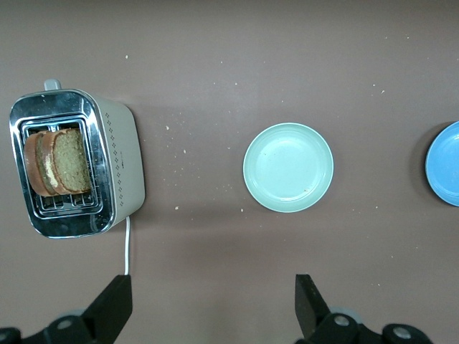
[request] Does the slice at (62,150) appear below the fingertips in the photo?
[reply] no
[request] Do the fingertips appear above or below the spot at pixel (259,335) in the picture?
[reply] above
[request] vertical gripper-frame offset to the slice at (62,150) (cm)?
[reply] 7.7 up
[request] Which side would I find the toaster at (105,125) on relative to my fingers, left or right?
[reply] left
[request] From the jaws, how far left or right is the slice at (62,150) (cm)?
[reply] 25.3 left
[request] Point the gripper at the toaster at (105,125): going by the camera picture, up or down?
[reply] up
